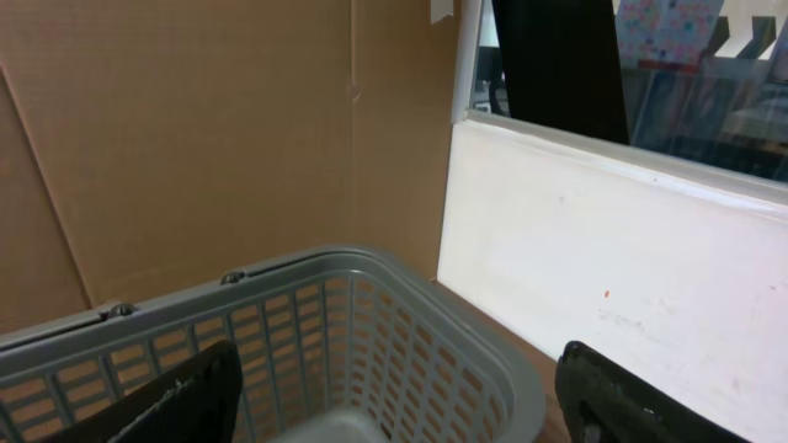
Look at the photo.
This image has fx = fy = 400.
Would the grey basket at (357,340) remain out ahead of the end effector after it moves 0.1 meters forward?
(a) No
(b) Yes
Answer:
b
Should the end effector go left or right so it's aligned with the grey basket?
(a) left
(b) right
Answer:
a
